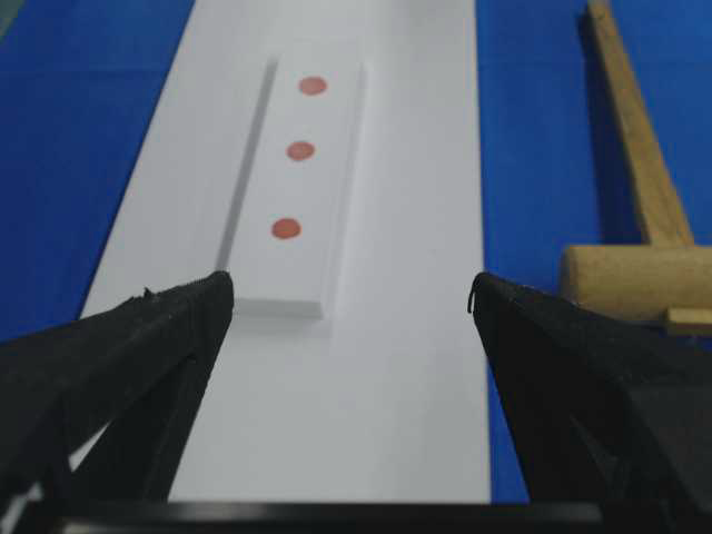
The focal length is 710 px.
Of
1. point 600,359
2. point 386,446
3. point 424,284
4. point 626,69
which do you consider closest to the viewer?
point 600,359

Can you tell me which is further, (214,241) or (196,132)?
(196,132)

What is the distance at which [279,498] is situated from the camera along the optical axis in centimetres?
32.6

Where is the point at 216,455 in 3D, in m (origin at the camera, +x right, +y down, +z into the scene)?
(-0.061, 0.093, 0.340)

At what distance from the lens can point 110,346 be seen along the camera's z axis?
0.108m

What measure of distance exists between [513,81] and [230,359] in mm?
276

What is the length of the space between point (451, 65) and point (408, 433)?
0.272m

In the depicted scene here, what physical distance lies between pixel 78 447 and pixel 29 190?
1.334ft

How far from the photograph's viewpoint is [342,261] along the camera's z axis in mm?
401

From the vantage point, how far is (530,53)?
19.95 inches

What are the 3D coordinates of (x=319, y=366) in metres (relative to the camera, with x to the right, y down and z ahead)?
(-0.012, 0.053, 0.364)

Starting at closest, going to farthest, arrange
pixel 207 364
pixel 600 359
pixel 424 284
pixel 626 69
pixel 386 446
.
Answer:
pixel 600 359 → pixel 207 364 → pixel 386 446 → pixel 424 284 → pixel 626 69

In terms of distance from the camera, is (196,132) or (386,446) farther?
(196,132)

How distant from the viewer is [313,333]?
0.376 metres

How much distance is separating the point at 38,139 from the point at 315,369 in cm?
27.1

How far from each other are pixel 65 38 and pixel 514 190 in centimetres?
37.1

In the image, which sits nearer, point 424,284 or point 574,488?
point 574,488

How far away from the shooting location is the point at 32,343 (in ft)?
0.359

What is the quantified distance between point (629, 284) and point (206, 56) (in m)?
0.342

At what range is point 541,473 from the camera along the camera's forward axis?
12.6cm

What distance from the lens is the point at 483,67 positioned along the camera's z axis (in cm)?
50.1

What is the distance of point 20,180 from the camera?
1.524ft

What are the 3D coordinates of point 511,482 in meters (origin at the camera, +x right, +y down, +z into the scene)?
(0.076, 0.100, 0.322)
